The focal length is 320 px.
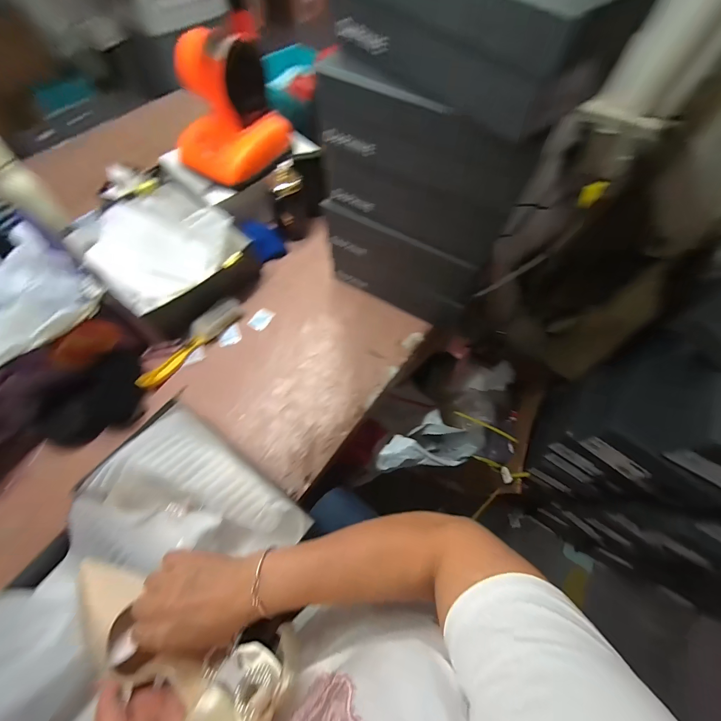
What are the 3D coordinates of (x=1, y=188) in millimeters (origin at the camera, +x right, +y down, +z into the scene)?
(-622, -299, 548)

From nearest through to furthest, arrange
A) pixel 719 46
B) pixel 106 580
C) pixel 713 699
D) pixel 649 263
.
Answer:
1. pixel 106 580
2. pixel 719 46
3. pixel 649 263
4. pixel 713 699

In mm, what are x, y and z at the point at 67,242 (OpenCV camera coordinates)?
(-597, -241, 643)

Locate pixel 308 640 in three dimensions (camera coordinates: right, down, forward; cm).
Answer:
(-5.9, 32.2, 36.3)

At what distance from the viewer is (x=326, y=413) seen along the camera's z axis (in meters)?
0.580

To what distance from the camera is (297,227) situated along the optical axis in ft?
2.568

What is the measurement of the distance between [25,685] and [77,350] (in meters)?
0.436

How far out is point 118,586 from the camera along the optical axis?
1.206ft

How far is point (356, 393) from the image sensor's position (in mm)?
602

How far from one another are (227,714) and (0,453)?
0.552m

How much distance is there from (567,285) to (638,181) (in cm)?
20.7

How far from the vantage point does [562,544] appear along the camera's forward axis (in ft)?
3.649

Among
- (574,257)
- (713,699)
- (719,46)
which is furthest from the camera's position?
(713,699)

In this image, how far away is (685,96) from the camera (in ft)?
1.437

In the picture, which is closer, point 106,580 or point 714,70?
point 106,580

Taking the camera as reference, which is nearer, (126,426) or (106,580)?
(106,580)

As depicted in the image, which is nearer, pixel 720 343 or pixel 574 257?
pixel 720 343

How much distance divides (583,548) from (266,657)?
1205 millimetres

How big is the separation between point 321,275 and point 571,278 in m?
0.545

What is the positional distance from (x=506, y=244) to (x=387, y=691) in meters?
0.768

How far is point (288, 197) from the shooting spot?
70.8 centimetres

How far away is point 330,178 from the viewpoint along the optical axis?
1.738 ft

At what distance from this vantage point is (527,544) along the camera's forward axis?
1.160 metres
